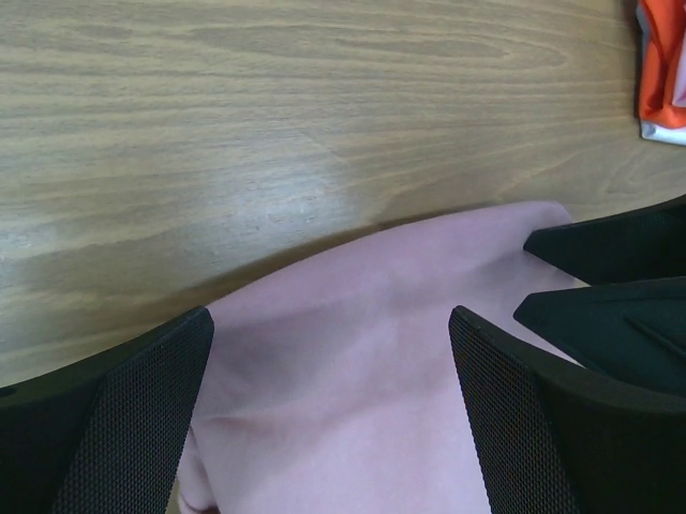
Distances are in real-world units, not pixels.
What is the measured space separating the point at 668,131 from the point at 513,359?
1.333 feet

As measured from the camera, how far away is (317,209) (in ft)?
0.720

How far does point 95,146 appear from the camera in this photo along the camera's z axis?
6.60 inches

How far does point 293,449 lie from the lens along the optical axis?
187 millimetres

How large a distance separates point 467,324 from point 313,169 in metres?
0.124

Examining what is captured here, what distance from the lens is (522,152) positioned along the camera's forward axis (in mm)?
298

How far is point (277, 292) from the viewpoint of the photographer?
181 mm

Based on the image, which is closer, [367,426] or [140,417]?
[140,417]

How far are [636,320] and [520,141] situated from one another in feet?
0.618

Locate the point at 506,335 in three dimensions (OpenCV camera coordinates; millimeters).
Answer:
(43, 20, 111)

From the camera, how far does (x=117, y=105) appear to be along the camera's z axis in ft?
0.559

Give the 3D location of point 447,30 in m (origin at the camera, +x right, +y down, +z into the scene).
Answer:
(0.062, -0.142, 0.255)

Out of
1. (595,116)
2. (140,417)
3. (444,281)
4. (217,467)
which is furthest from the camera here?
(595,116)

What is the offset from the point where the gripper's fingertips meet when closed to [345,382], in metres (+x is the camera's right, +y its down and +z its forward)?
(0.006, 0.038, 0.048)

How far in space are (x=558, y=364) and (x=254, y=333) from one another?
0.121 m

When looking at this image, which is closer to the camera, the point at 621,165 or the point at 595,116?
the point at 595,116

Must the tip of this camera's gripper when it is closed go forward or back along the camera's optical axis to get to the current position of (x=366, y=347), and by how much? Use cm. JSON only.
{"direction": "forward", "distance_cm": 5.2}

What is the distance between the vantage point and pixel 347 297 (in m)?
0.194

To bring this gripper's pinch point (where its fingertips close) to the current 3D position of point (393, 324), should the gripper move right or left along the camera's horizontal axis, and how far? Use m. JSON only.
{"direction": "right", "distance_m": 0.030}

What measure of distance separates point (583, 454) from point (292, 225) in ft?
0.553

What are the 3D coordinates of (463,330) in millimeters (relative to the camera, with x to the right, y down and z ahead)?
(37, 21, 132)

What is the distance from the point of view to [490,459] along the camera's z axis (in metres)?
0.109

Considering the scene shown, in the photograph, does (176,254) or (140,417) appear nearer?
(140,417)

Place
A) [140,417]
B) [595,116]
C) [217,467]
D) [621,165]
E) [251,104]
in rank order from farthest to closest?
[621,165] → [595,116] → [251,104] → [217,467] → [140,417]

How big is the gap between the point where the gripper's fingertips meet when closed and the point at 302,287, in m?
0.040

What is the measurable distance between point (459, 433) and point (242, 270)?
15.2 centimetres

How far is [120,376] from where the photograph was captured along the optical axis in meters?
0.089
